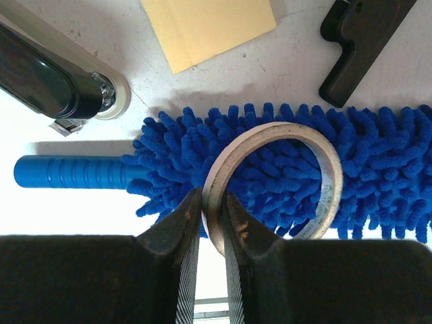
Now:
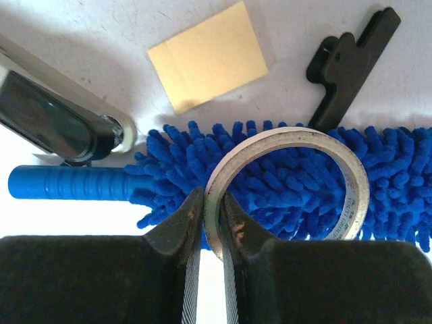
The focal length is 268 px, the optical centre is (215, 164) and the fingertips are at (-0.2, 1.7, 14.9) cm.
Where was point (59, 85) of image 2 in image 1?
[47, 38]
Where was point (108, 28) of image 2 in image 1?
out of view
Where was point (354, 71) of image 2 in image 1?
[378, 25]
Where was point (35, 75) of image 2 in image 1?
[19, 25]
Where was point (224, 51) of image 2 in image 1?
[227, 0]
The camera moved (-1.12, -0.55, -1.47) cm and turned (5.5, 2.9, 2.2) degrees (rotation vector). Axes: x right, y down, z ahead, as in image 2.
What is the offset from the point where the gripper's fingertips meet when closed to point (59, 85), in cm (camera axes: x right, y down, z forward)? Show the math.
Same point in image 1: (47, 38)
Lens distortion: small
Corrected for the turn = (47, 38) rotated by (-5.5, -2.9, -2.2) degrees = (30, 71)
Parallax in x = 30 - 59 = -29 px
Pixels from centre = 30 - 215 = -185 px
Depth = (focal length * move right - pixels from centre * move ahead) / parallax = (268 * (-1.12) - (-185) * (-1.47)) / (-29) = (-300.16 - 271.95) / (-29) = -572.11 / (-29) = 19.7 cm
Right of the camera ≈ -11.6 cm
Down from the camera ≈ -5.9 cm
Offset = (right, down, depth) - fingertips = (-11.6, -5.9, 19.7) - (-0.2, 1.7, 14.9) = (-11.4, -7.6, 4.8) cm
If I closed now, would that point be between the fingertips? no
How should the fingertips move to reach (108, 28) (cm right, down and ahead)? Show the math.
Same point in image 1: out of view, so can't triangulate
Estimated depth ≈ 19.3 cm
Right of the camera = (x - centre x) * depth / focal length = (108 - 215) * 19.3 / 268 = -7.7 cm
Down from the camera = (y - centre y) * depth / focal length = (28 - 164) * 19.3 / 268 = -9.8 cm
Offset = (right, down, depth) - fingertips = (-7.7, -9.8, 19.3) - (-0.2, 1.7, 14.9) = (-7.5, -11.5, 4.4) cm
If I closed now, would that point be between the fingertips? no
